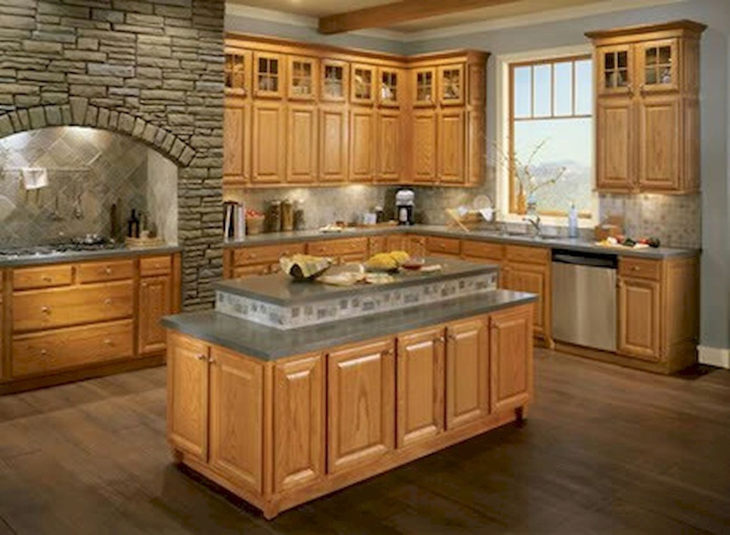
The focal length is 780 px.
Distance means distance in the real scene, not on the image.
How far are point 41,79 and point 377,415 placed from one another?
3.62 metres

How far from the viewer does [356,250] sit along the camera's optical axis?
7949mm

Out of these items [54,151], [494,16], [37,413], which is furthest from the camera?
[494,16]

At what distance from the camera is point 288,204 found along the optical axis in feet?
26.3

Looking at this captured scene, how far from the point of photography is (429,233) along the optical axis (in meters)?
8.19

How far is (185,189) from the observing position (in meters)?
6.59

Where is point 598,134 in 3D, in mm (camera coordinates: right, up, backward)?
(2068, 1179, -6949)

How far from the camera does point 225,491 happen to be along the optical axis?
4.03 m

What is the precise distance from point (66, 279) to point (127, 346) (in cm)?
76

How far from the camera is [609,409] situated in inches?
214

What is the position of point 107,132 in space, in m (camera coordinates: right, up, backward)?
(-2.21, 1.15, -6.72)

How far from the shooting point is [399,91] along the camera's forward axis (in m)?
8.73

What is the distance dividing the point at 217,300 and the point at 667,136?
161 inches

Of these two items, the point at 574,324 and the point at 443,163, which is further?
the point at 443,163

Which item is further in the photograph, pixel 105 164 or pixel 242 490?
pixel 105 164

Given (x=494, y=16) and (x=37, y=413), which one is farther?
(x=494, y=16)

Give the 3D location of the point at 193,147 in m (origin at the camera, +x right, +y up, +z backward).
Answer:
(-1.45, 1.01, -6.60)

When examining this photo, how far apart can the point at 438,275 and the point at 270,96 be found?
3451mm

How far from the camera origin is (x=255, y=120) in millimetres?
7422

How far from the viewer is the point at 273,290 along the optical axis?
4.25 m

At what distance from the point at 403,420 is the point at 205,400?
1073 millimetres

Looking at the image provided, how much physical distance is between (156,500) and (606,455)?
253 centimetres

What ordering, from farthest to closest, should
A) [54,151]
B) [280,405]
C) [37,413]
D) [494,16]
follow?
1. [494,16]
2. [54,151]
3. [37,413]
4. [280,405]
